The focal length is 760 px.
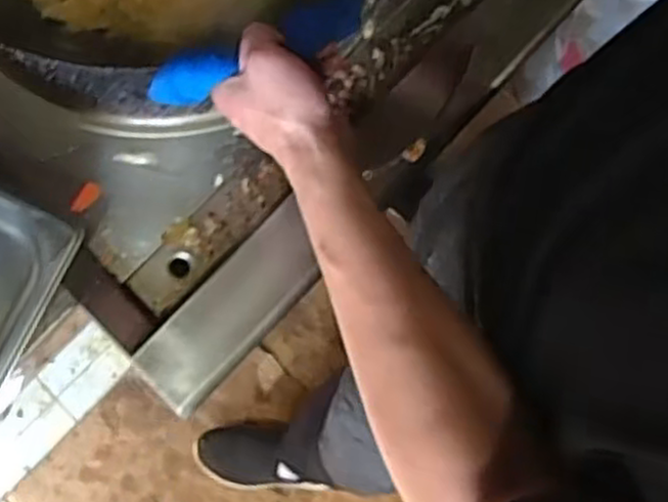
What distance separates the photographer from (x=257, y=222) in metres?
0.822

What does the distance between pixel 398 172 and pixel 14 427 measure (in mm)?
1115

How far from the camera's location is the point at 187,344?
2.507 feet

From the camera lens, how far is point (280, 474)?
1.563 meters

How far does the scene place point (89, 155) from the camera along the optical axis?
80.2 centimetres

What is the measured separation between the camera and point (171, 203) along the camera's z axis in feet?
2.709

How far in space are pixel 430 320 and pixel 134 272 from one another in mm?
425

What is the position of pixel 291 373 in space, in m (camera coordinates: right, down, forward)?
(-0.097, 0.245, 1.653)

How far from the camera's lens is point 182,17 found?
64.9 cm

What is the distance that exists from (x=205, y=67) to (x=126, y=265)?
33.9 cm

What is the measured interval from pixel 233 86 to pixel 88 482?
1276mm

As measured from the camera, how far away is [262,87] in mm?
491

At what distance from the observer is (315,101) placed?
49.1cm

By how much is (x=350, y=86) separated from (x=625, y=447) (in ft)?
1.971

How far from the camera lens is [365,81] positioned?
0.838 m

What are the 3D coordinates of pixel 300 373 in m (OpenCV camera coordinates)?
(-0.078, 0.245, 1.659)

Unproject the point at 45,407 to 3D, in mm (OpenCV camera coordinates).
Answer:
(-587, 308, 1560)
